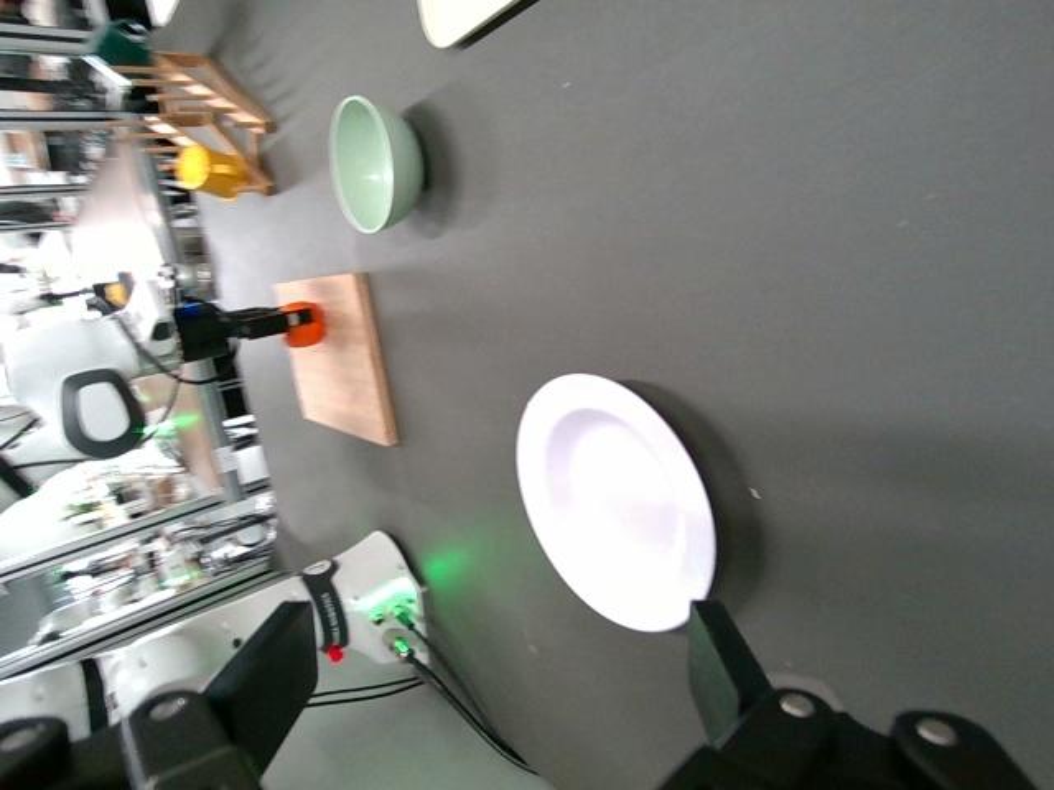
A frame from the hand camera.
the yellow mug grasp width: 6.3 centimeters
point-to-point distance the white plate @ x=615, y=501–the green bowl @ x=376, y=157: 44.8 centimeters
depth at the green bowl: 69.0 centimeters
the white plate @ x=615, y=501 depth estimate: 54.8 centimeters
